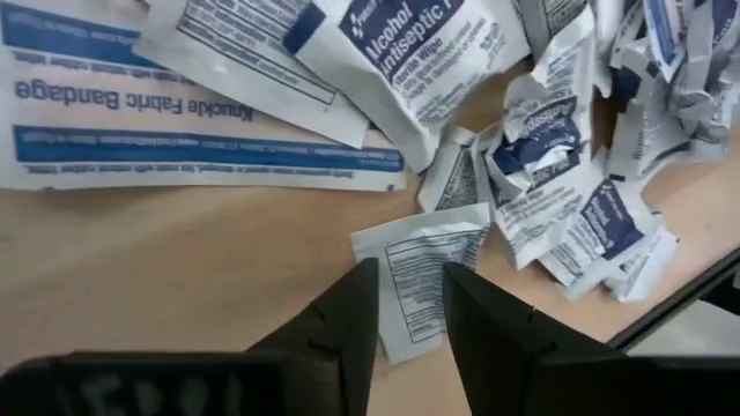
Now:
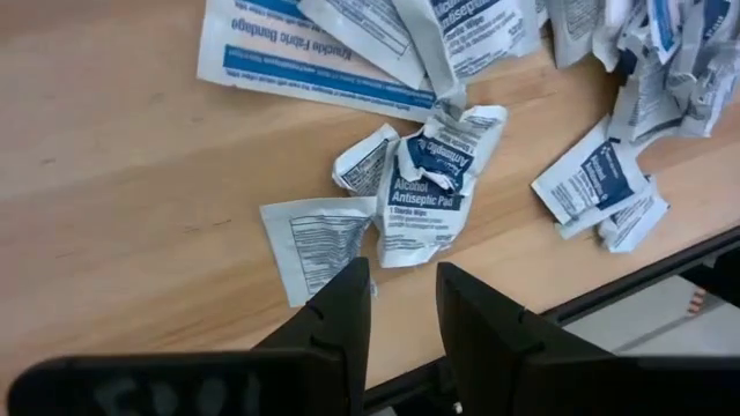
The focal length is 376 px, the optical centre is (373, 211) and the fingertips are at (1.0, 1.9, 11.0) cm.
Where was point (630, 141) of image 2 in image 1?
[636, 177]
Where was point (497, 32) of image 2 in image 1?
[466, 53]
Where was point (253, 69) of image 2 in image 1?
[83, 157]
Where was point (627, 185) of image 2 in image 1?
[633, 226]
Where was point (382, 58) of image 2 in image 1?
[300, 112]
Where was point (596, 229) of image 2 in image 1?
[602, 282]
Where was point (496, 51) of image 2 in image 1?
[470, 77]
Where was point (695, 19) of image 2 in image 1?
[701, 24]
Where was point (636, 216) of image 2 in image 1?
[644, 256]
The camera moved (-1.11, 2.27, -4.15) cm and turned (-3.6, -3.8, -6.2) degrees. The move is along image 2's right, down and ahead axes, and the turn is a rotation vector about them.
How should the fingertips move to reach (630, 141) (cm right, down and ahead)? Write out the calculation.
Same point in image 1: (636, 177)
Lens distortion: small
Without the rotation = (636, 177) rotated by (3.6, 3.8, 6.2) degrees = (680, 182)
Shift in x = 680 - 630 = 50 px
Pixels from centre = 680 - 373 = 307 px
Depth = (focal length × move right - pixels from centre × move ahead) / shift = (376 × (-1.11) - 307 × (-4.15)) / 50 = (-417.36 - (-1274.05)) / 50 = 856.69 / 50 = 17.1 cm
Right of the camera ≈ 11.9 cm
Down from the camera ≈ -3.2 cm
From the fingertips = (right, down, depth) - fingertips = (11.9, -3.2, 17.1) - (1.0, 1.9, 11.0) = (10.9, -5.1, 6.1) cm
Is that point where the fingertips would close? no
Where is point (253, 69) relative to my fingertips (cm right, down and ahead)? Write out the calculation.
Same point in image 1: (83, 157)
Lens distortion: small
Without the rotation = (83, 157) rotated by (3.6, 3.8, 6.2) degrees = (126, 107)
Shift in x = 126 - 253 = -127 px
Pixels from centre = 126 - 373 = -247 px
Depth = (focal length × move right - pixels from centre × move ahead) / shift = (376 × (-1.11) - (-247) × (-4.15)) / (-127) = (-417.36 - 1025.05) / (-127) = -1442.41 / (-127) = 11.4 cm
Right of the camera = (x - centre x) × depth / focal length = (253 - 373) × 11.4 / 376 = -3.6 cm
Down from the camera = (y - centre y) × depth / focal length = (69 - 211) × 11.4 / 376 = -4.3 cm
From the fingertips = (right, down, depth) - fingertips = (-3.6, -4.3, 11.4) - (1.0, 1.9, 11.0) = (-4.6, -6.2, 0.4) cm
Is that point where the fingertips would close? no
